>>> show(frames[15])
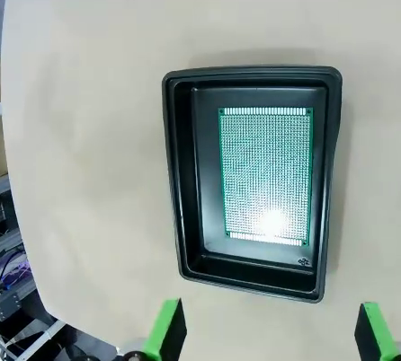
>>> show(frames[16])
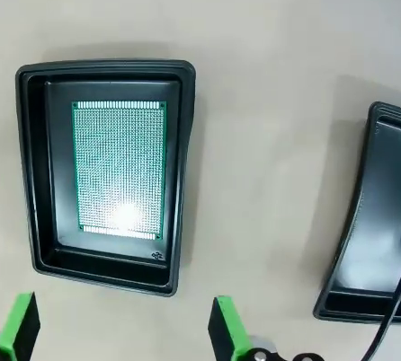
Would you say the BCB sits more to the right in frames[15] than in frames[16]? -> yes
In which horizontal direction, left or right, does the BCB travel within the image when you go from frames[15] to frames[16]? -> left
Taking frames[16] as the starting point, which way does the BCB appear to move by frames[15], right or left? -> right
